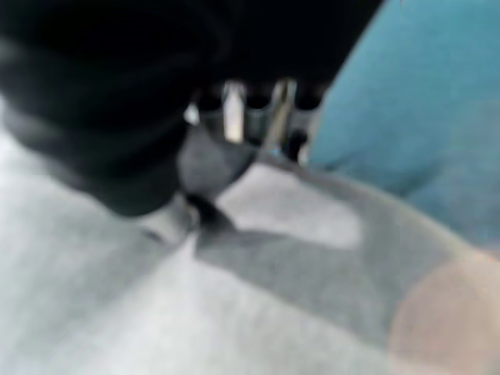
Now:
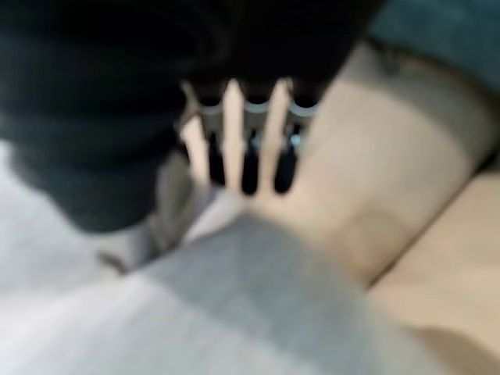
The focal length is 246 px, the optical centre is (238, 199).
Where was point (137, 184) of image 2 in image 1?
on the gripper
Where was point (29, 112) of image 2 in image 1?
on the gripper
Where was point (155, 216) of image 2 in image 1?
on the gripper
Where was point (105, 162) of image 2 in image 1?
on the gripper
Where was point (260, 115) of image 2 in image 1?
on the gripper
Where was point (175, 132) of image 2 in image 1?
on the gripper
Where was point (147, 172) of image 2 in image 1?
on the gripper
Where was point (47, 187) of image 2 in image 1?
on the gripper
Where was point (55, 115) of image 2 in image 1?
on the gripper
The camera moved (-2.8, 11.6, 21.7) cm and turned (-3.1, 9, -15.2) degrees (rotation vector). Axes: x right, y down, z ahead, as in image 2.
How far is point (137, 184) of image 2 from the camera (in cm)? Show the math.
Match in image 1: it moves with the camera, so can't triangulate
Depth ≈ 7.0 cm
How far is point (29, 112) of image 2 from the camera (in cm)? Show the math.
Match in image 1: it moves with the camera, so can't triangulate
Depth ≈ 4.7 cm
